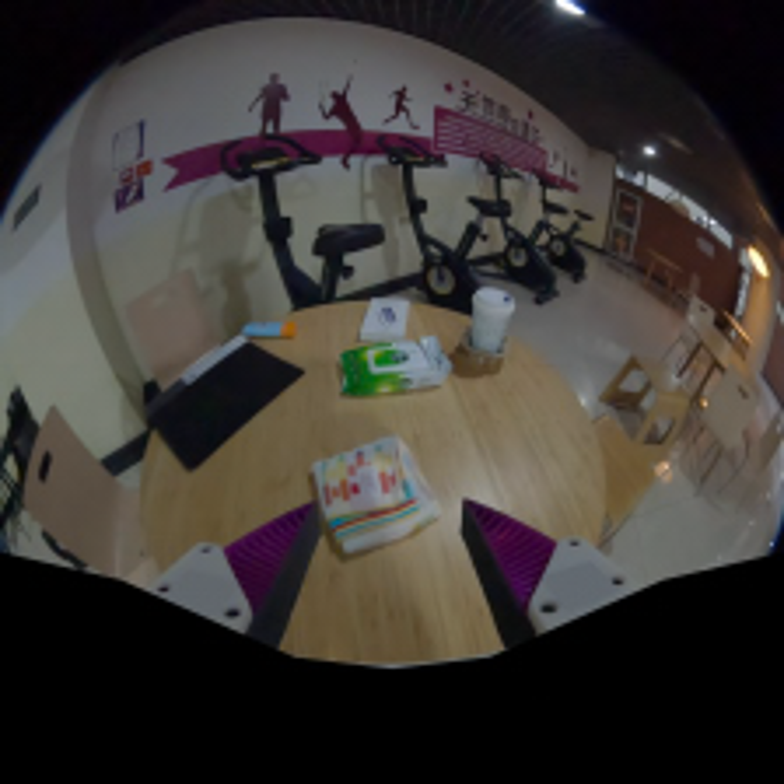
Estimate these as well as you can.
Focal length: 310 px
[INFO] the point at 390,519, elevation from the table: 3.2 cm.
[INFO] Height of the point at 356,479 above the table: 3.9 cm.
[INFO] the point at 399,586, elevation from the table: 0.0 cm.
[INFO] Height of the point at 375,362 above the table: 3.5 cm.
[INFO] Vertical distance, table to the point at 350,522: 3.1 cm.
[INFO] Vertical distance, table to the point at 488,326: 9.6 cm.
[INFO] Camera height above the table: 40.4 cm.
